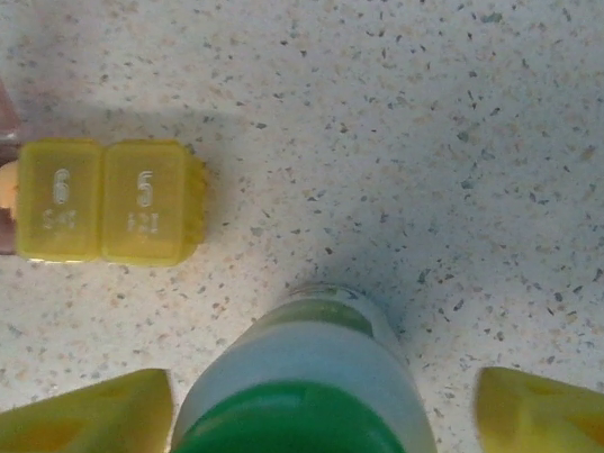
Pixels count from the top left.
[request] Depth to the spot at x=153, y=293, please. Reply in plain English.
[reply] From the lens, the spot at x=153, y=293 is about 16.8 cm away.
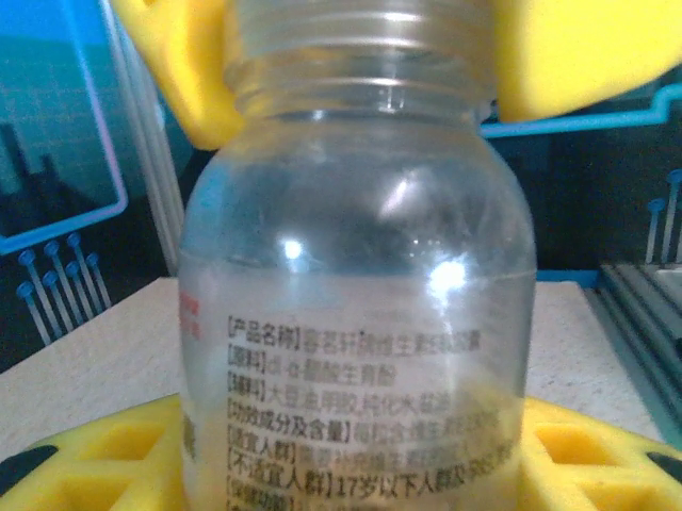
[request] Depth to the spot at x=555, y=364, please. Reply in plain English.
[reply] From the lens, the spot at x=555, y=364 is about 40.9 cm away.
